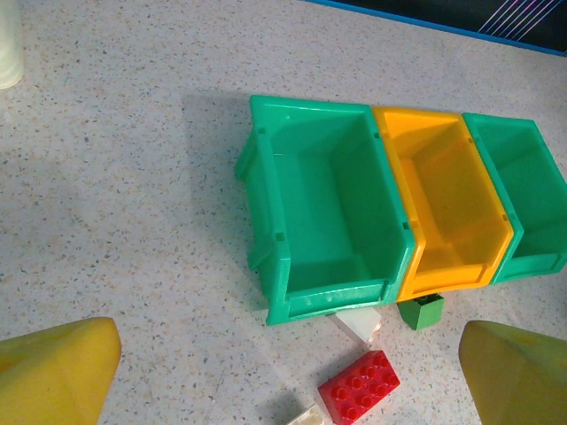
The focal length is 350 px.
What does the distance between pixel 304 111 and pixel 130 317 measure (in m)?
0.220

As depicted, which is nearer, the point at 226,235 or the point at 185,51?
the point at 226,235

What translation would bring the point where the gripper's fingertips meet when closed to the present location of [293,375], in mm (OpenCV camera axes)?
(7, 102, 192)

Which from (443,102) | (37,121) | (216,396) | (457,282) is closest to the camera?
(216,396)

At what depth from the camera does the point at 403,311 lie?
1.108 ft

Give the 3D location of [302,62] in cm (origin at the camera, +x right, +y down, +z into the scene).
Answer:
(2.4, -19.0, 43.6)

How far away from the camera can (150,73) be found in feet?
1.156

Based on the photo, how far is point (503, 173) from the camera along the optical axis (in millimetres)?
444

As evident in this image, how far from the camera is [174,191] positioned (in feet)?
1.024

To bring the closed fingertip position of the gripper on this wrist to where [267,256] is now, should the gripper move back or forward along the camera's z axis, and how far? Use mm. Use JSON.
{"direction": "forward", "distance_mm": 171}

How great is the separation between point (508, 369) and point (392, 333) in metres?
0.276

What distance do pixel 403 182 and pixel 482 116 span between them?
165 millimetres

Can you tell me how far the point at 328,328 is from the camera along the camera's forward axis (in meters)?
0.311

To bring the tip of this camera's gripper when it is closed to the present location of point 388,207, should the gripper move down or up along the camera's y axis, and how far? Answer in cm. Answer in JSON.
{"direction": "up", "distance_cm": 3.8}

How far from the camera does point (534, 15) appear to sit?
2.095 feet

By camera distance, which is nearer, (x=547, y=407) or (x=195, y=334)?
(x=547, y=407)

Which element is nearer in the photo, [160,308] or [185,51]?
[160,308]

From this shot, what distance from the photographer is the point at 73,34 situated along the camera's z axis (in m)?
0.341

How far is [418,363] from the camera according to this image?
0.327 meters

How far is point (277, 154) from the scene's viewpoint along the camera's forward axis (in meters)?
0.361

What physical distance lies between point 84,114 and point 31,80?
55mm

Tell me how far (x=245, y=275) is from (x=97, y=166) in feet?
0.526

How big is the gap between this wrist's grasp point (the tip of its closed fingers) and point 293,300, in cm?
17.2

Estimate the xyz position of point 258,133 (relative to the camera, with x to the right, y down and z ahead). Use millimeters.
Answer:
(-20, -62, 271)

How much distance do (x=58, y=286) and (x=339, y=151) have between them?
283mm

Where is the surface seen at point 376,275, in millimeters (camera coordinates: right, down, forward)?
(85, 58, 315)

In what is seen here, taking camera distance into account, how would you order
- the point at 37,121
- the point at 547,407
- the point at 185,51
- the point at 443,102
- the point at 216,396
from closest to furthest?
the point at 547,407, the point at 216,396, the point at 37,121, the point at 185,51, the point at 443,102
